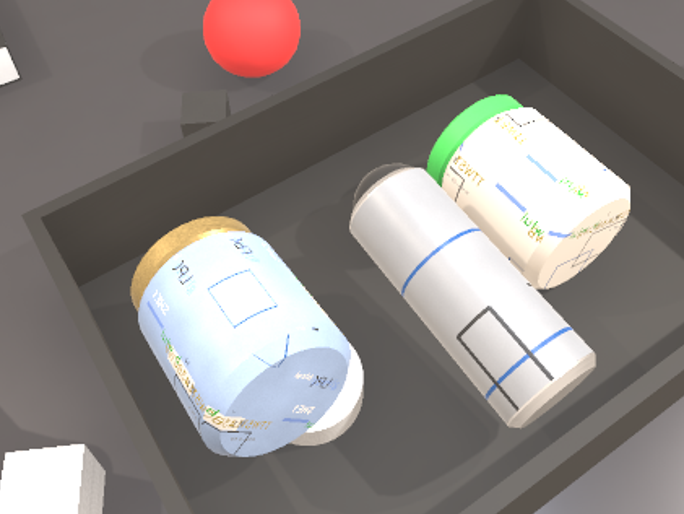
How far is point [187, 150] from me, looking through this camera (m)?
0.431
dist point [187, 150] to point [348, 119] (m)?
0.122
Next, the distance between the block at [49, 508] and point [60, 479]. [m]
0.013
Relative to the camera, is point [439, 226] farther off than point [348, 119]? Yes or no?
no
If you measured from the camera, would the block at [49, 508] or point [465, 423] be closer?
block at [49, 508]
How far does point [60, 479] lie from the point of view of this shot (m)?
0.360
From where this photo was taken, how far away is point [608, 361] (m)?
0.429
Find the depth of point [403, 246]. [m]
0.375
